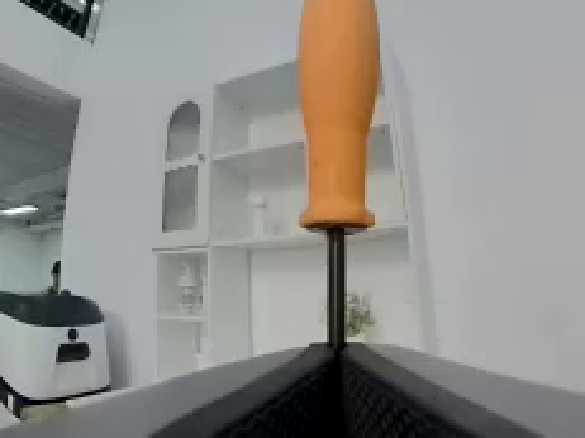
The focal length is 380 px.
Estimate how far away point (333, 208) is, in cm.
10.9
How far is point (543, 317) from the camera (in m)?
1.034
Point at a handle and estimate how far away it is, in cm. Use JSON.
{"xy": [338, 13], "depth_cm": 11.8}
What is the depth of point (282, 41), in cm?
168.8
